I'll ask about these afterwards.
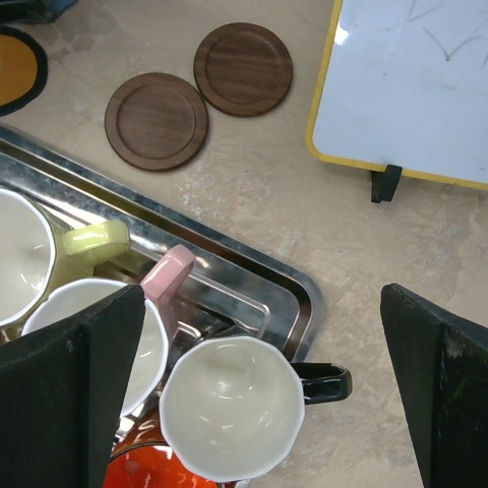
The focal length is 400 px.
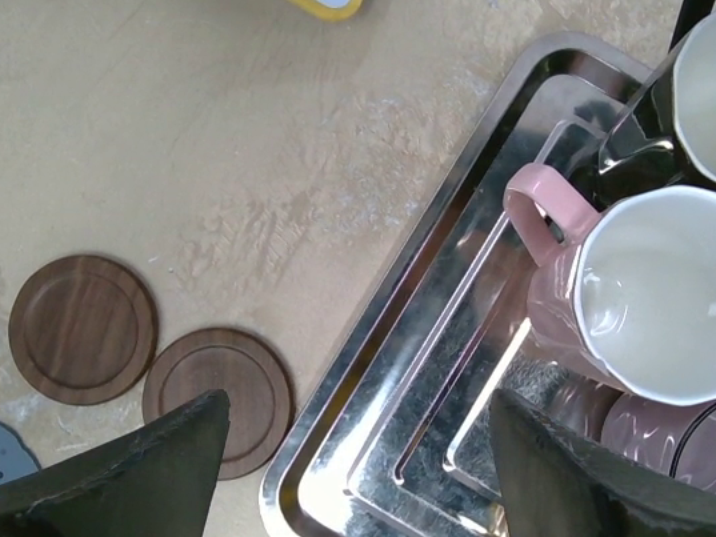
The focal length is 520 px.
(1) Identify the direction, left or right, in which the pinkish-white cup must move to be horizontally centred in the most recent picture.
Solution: left
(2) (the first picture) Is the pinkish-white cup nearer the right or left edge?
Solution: left
